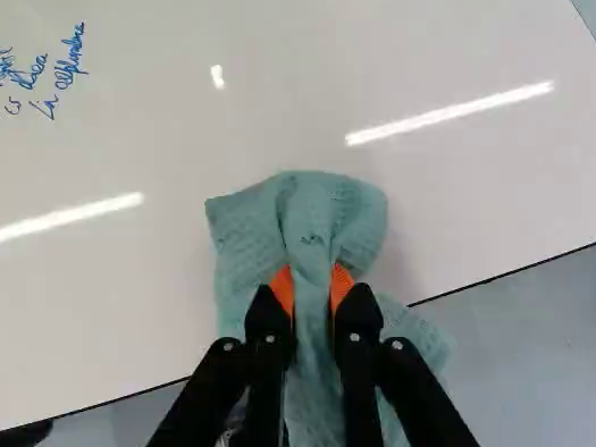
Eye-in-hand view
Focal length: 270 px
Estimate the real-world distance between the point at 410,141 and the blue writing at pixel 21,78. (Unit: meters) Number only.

0.414

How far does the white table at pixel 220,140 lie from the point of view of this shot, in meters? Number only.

0.273

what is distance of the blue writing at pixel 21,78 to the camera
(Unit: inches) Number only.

11.6

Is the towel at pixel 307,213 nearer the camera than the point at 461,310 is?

Yes.

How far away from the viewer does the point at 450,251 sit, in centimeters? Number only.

24.2

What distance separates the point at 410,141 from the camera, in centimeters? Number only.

26.5

